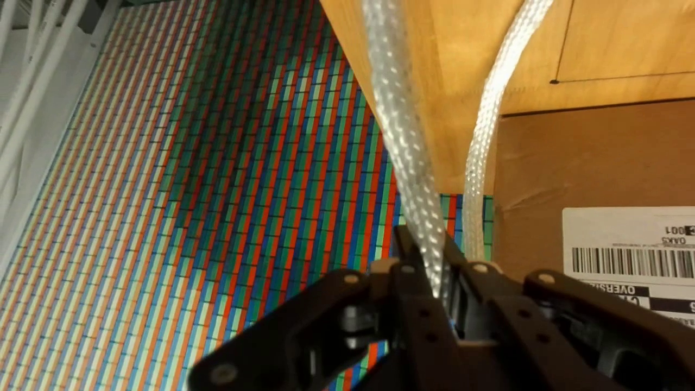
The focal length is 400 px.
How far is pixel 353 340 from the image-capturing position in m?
0.12

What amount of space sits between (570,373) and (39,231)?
1.30 m

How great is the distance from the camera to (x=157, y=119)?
106.6 cm

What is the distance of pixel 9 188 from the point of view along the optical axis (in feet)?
3.69

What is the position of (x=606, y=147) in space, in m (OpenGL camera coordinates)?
(0.182, 0.036, -0.283)

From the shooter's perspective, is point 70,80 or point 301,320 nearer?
point 301,320

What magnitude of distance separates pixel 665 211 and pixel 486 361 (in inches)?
9.25

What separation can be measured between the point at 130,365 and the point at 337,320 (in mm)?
909

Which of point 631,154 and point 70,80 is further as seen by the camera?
point 70,80

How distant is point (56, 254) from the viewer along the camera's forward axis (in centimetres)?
100.2

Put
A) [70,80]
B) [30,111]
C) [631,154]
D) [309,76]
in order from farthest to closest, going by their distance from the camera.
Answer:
1. [70,80]
2. [30,111]
3. [309,76]
4. [631,154]

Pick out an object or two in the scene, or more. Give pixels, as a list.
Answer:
- white braided rope [399, 103]

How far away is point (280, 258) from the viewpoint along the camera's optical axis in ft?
2.70

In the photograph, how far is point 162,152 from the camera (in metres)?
1.02

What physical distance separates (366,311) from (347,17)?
20.1cm

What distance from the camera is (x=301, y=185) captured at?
0.87 metres

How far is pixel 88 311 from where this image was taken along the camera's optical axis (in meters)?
0.91

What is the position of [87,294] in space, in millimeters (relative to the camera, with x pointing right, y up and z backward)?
(-610, -225, -930)
